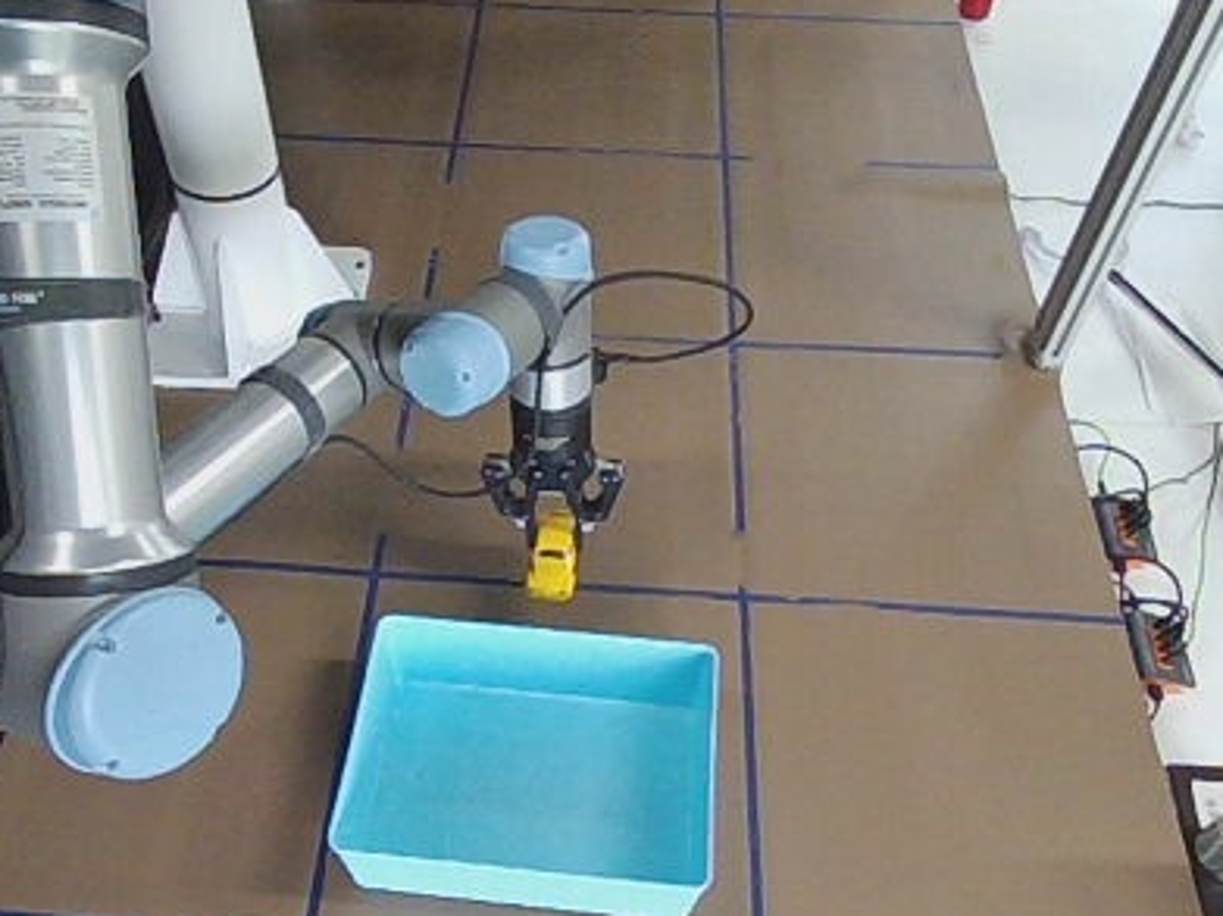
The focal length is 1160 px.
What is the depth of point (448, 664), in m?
1.16
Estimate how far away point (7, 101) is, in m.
0.59
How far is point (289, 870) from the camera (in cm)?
106.0
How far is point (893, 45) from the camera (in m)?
1.88
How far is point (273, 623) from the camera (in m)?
1.22
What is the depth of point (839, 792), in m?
1.11
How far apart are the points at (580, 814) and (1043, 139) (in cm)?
150.4
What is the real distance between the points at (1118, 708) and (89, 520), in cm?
99.3
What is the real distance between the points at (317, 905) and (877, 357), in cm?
95.4
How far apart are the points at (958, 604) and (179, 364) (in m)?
0.95
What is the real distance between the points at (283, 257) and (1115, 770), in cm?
106.8
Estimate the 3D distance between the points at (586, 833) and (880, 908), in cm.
27.2
